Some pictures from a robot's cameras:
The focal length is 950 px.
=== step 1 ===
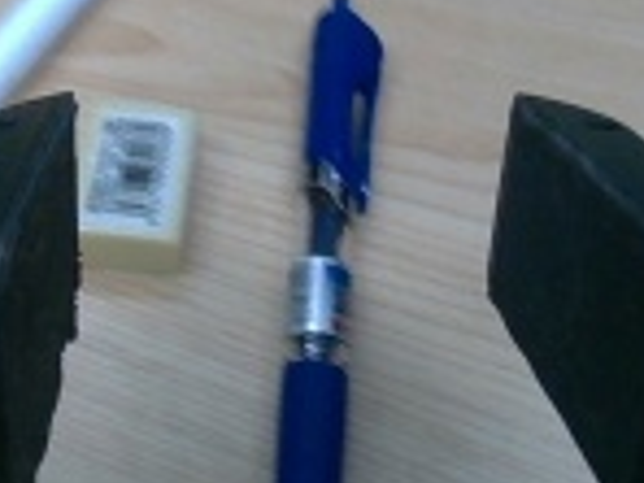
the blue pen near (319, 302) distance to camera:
17.2 centimetres
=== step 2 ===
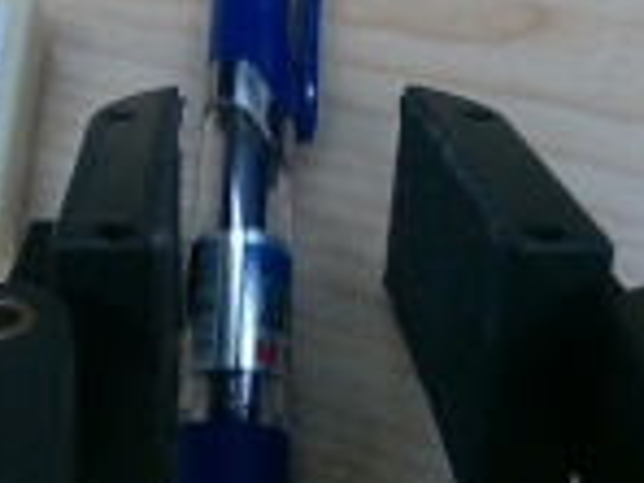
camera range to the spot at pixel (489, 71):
13.0 centimetres
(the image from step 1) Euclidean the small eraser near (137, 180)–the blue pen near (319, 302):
4.1 centimetres
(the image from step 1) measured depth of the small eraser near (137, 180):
17.8 centimetres
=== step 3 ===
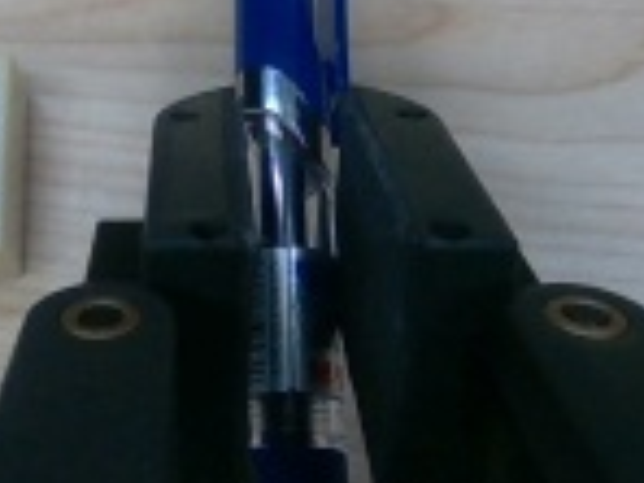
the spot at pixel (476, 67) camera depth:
15.1 centimetres
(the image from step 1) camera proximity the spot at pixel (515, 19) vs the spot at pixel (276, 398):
The spot at pixel (276, 398)
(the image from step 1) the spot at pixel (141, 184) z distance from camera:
17.8 centimetres
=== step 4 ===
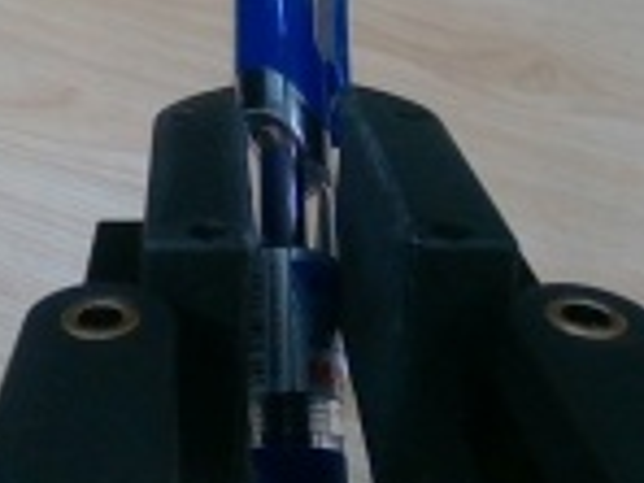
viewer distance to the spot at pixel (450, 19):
30.4 centimetres
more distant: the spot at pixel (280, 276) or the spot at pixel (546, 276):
The spot at pixel (546, 276)
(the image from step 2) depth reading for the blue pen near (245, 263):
10.4 centimetres
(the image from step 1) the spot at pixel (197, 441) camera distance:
16.7 centimetres
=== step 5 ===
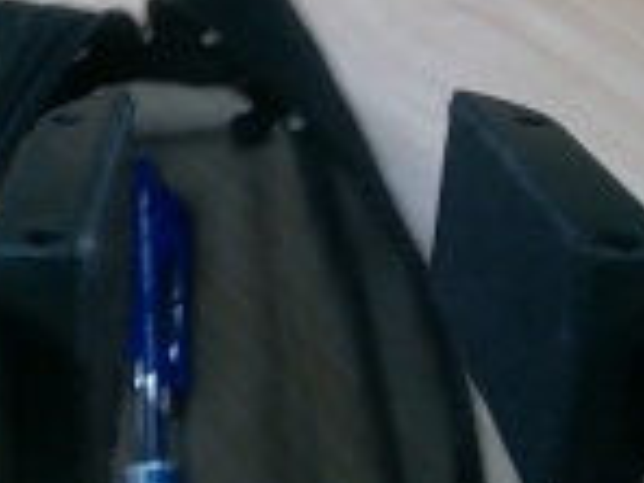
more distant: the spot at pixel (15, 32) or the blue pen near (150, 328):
The blue pen near (150, 328)
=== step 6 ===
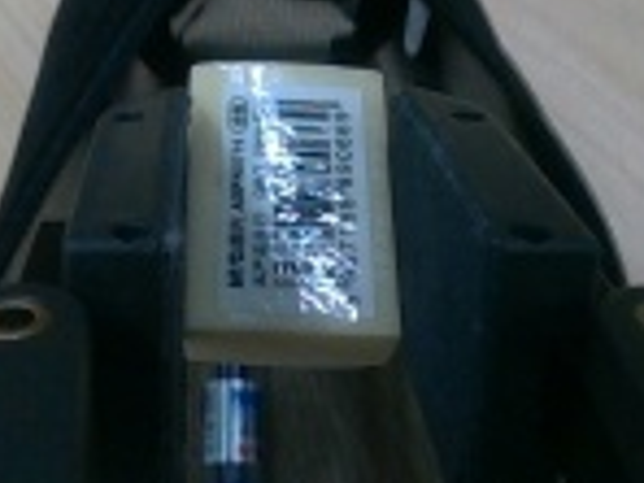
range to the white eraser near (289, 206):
10.2 centimetres
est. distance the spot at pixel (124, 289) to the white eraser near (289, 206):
3.1 centimetres
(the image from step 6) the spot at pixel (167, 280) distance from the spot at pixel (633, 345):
3.5 centimetres
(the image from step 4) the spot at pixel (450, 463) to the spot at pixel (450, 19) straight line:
24.2 centimetres
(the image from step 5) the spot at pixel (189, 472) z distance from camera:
20.5 centimetres
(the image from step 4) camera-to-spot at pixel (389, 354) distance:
8.1 centimetres
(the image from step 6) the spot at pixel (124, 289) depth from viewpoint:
7.5 centimetres
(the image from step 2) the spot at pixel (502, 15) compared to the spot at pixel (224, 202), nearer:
The spot at pixel (224, 202)
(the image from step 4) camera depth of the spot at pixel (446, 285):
7.7 centimetres
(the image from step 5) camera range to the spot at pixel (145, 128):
23.9 centimetres
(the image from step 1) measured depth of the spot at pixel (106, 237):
17.3 centimetres
